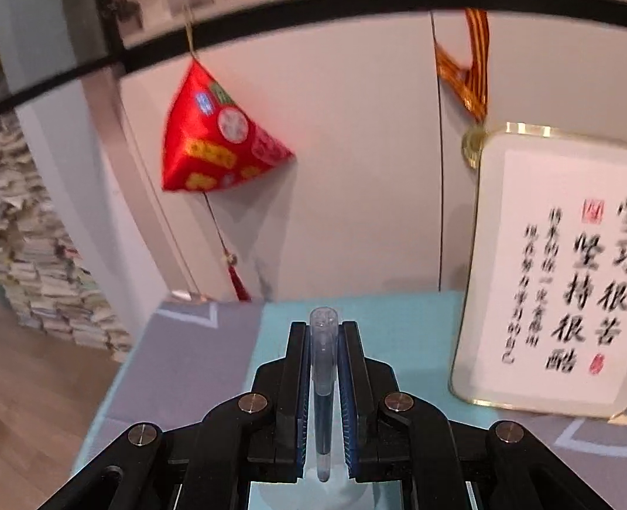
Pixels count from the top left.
The depth gap between the surface at 577,226 and the farther surface at 133,226 is 397 millimeters.
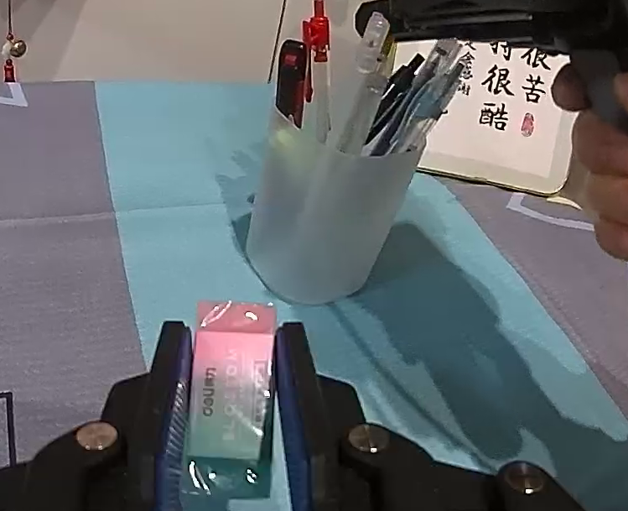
The depth gap between the surface at 161,400 and the farther surface at 26,247 is 156 millimeters.
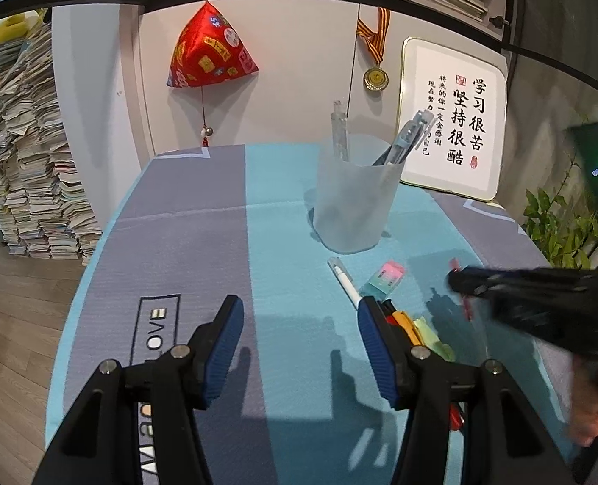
The depth gap between the surface at 449,301 and the farther surface at 472,249 is 53 millimeters.
